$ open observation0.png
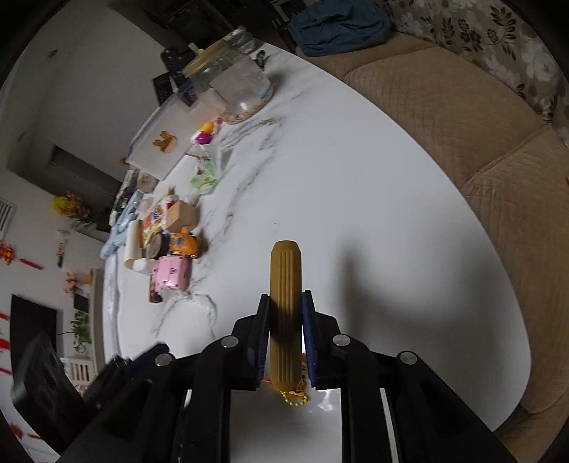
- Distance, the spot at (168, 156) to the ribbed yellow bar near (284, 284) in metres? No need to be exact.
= 0.43
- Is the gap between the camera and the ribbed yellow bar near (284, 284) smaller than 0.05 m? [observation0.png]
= No.
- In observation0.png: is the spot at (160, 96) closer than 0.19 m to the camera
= No.
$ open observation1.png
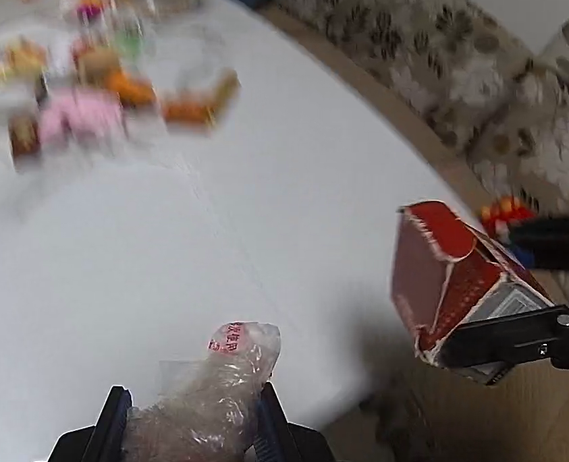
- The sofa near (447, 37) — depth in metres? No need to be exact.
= 1.24
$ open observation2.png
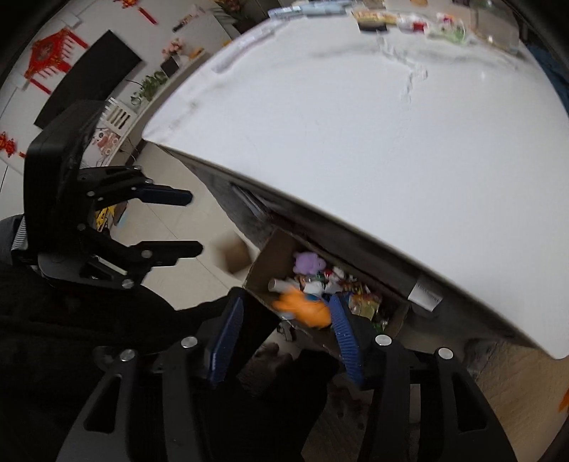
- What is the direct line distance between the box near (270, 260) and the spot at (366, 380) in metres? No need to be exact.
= 0.55
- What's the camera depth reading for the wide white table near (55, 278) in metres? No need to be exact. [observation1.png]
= 0.23
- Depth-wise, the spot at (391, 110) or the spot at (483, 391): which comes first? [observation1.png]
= spot at (483, 391)
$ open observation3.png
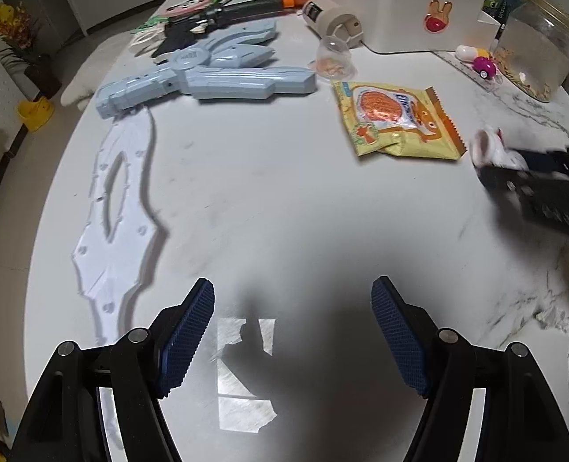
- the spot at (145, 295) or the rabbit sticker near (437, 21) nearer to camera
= spot at (145, 295)
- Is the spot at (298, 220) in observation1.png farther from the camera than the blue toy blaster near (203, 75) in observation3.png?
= Yes.
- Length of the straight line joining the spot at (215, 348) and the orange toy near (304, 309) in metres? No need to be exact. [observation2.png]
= 0.56
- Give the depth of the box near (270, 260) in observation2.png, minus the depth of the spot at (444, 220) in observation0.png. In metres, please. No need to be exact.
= 0.46
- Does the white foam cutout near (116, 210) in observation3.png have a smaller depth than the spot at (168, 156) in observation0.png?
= Yes.
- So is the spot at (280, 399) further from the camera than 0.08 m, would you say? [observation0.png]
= Yes.
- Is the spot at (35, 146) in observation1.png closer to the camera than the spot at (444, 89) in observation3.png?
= No.
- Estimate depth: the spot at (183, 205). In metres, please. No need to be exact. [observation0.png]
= 0.28
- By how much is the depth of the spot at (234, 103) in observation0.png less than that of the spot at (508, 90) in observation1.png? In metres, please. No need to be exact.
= 0.83
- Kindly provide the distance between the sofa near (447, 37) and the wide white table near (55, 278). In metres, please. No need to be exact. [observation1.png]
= 1.43
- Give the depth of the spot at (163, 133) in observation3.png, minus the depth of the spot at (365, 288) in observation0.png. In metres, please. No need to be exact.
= 0.06
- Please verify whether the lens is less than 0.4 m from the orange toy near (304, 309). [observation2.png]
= No.
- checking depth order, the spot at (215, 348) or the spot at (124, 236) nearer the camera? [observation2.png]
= spot at (215, 348)
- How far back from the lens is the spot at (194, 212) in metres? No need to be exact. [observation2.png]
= 1.25
